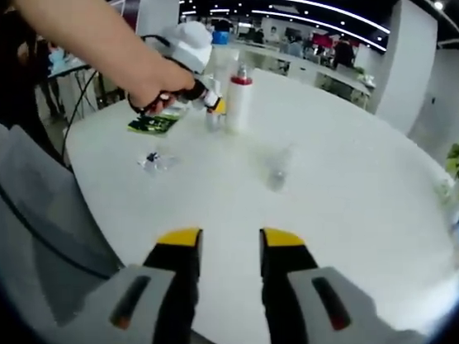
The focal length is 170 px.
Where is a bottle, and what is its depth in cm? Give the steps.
Pixel: (239, 88)
Edges: (226, 96), (250, 99)
Size in pixels = √((250 - 226)² + (99 - 96)²) = 24 px
Real size ≈ 5.0 cm
Depth = focal length × real size / size in pixels = 170 × 5.0 / 24 = 35.4 cm
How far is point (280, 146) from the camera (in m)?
0.38
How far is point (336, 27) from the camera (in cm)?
348.5
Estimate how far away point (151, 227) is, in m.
0.20
